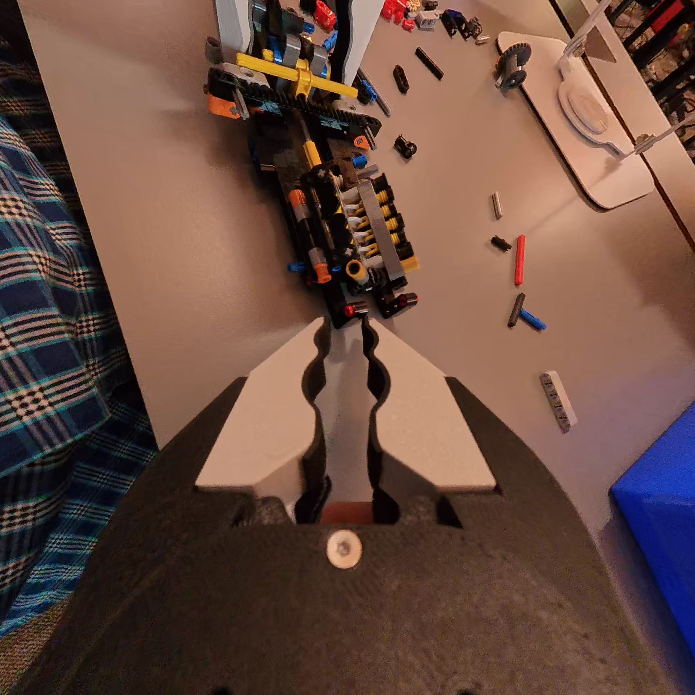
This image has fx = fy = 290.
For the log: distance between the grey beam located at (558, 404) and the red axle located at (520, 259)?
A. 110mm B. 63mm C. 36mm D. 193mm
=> A
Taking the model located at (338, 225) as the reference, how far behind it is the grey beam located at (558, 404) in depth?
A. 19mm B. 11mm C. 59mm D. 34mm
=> C
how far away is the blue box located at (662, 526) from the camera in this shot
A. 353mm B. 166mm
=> B
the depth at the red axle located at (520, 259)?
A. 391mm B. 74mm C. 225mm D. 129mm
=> C
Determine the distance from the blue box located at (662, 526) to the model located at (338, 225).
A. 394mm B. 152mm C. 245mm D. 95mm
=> C
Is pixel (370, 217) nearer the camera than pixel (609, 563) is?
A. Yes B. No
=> A
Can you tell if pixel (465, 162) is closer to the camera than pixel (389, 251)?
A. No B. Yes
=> A
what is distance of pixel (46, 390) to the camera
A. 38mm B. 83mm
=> B
